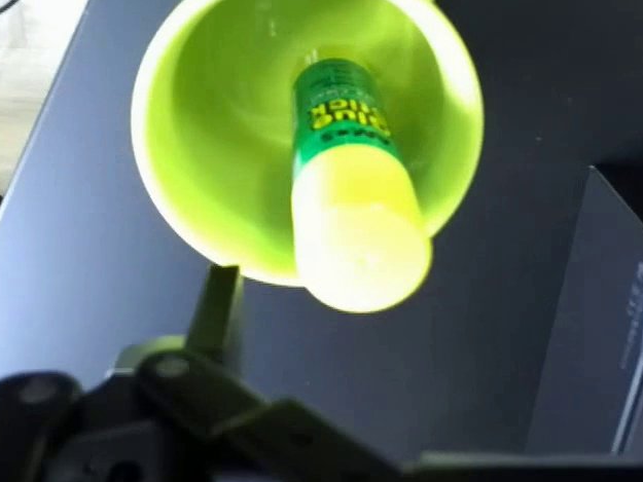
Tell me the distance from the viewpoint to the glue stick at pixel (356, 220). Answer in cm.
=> 16.6
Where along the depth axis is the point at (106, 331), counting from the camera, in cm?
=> 32.8
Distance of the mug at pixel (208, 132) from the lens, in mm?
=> 235
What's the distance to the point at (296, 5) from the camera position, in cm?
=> 25.1
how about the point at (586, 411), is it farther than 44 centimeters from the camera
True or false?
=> false
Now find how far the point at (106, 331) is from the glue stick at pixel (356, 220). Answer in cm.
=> 19.6
